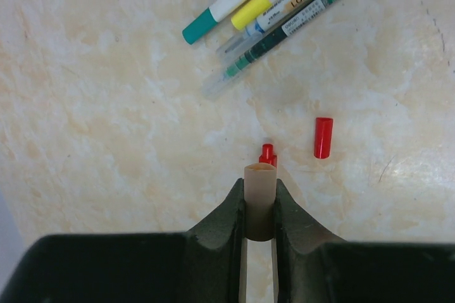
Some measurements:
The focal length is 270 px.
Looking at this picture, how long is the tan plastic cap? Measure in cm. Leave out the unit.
3.3
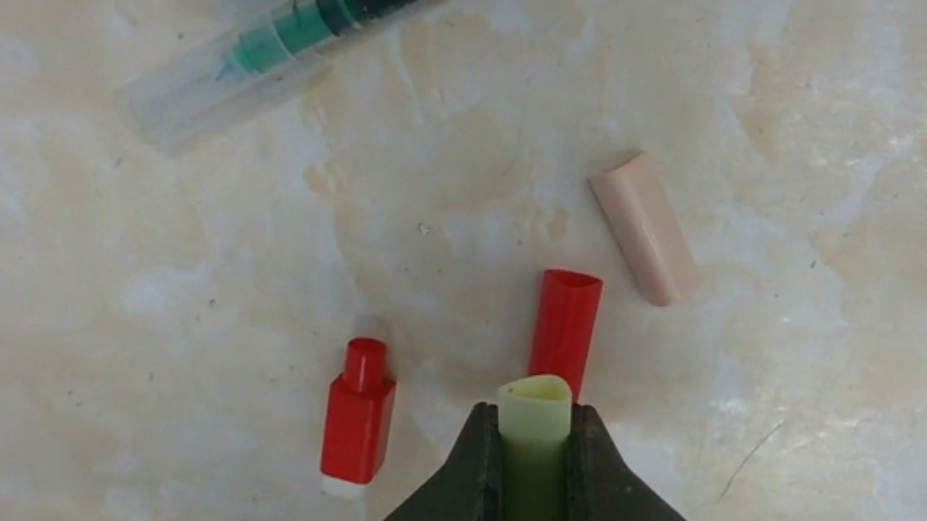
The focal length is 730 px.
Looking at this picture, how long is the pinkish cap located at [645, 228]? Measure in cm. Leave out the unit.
3.0
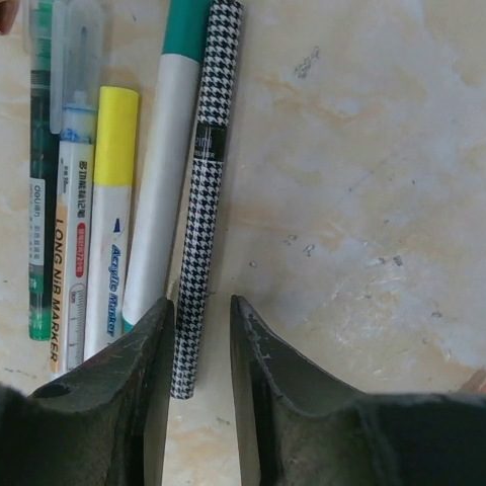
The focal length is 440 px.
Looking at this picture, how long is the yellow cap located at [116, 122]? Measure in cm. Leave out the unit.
3.0
